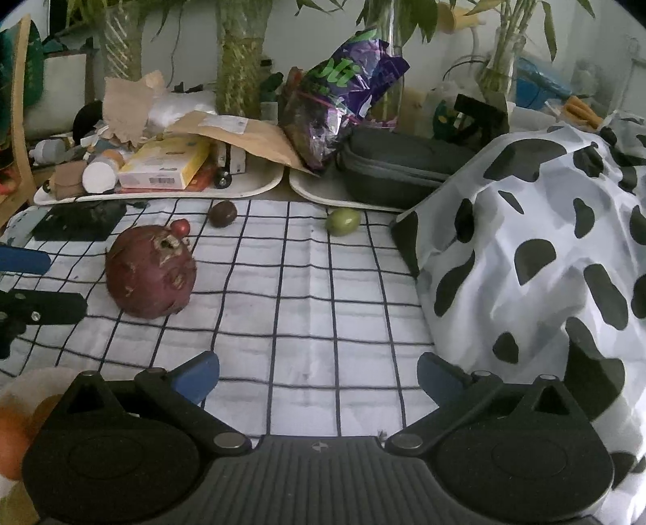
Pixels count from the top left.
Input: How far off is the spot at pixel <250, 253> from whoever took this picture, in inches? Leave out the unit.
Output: 11.5
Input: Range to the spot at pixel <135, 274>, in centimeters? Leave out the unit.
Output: 18.1
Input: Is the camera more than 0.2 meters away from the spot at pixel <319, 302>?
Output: Yes.
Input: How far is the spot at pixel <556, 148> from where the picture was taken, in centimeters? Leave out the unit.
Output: 22.3
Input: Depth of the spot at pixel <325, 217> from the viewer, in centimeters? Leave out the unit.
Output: 34.2
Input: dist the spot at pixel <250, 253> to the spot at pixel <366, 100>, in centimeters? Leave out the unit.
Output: 25.6
